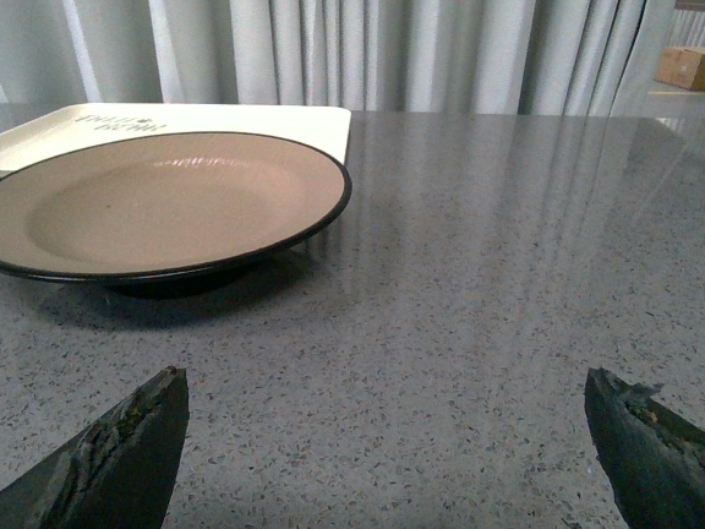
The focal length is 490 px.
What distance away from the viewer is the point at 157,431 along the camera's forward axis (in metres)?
0.083

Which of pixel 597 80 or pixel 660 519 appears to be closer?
pixel 660 519

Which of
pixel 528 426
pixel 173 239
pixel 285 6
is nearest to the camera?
pixel 528 426

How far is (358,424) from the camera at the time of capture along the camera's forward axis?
197mm

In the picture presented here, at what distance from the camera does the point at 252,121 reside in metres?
0.617

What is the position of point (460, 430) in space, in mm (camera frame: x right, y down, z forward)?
(44, 67, 197)

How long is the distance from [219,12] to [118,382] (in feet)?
2.014

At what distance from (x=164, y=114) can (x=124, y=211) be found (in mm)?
364

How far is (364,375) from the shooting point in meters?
0.223

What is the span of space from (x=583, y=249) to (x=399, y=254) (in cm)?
13.0

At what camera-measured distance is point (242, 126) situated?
596mm

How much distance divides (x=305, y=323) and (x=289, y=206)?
0.097m

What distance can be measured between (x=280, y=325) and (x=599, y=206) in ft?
0.992

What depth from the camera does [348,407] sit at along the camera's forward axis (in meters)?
0.205

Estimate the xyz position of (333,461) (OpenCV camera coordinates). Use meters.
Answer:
(-0.007, 0.074, 0.181)

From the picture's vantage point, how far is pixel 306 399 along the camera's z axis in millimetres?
209

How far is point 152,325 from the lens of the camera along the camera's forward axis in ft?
0.826

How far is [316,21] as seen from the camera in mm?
647

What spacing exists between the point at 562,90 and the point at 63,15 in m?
0.702

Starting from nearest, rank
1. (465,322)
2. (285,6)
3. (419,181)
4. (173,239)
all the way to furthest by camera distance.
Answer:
(465,322)
(173,239)
(419,181)
(285,6)

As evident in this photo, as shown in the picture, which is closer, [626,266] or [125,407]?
[125,407]

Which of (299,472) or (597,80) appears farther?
(597,80)

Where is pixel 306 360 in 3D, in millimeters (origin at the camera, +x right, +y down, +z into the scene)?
(-22, 46, 232)
